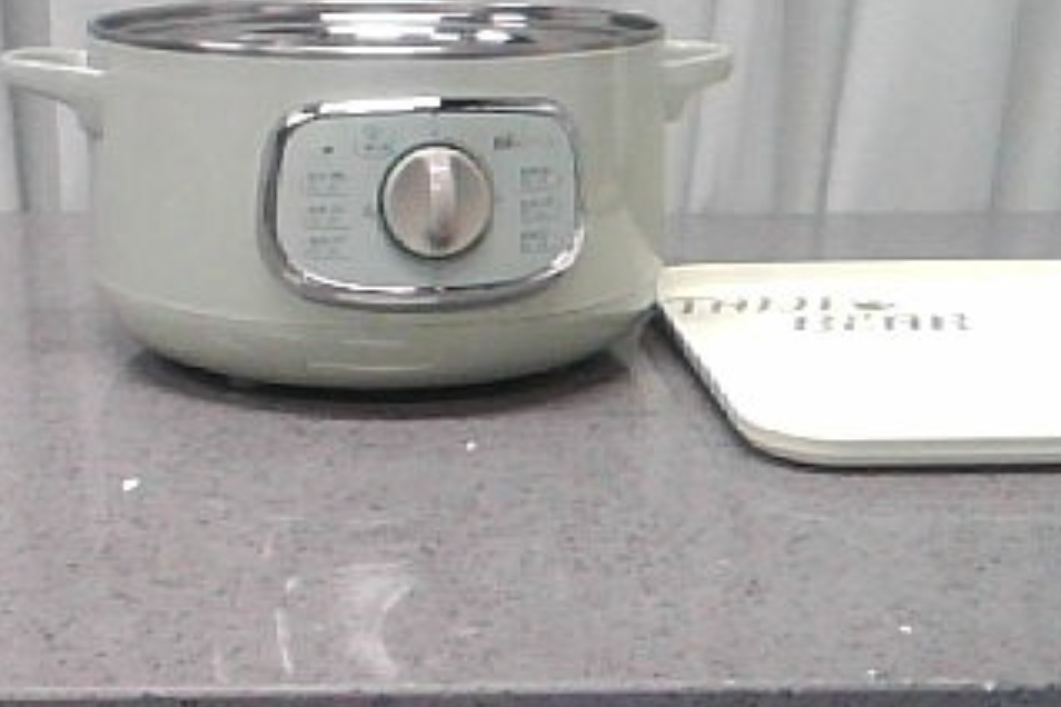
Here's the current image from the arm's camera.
> Toward which side of the frame must the cream-white tray near (859, 365) be moved to get to the knob? Say left or right.
left
> With respect to the picture, does the cream-white tray near (859, 365) head down or up to reach the knob?
up
> Is the knob broader than 6.3 cm?
no
